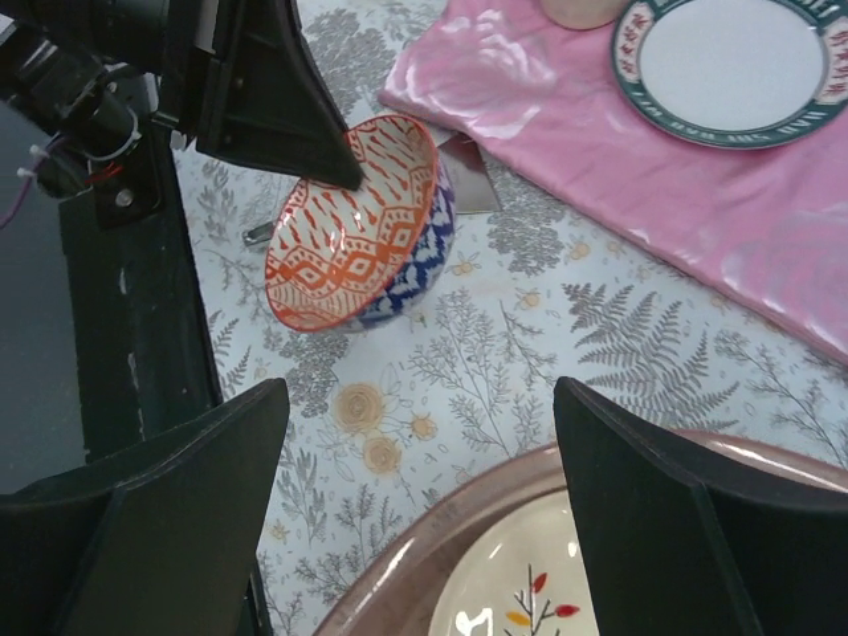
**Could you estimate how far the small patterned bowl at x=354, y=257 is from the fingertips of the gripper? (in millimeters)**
168mm.

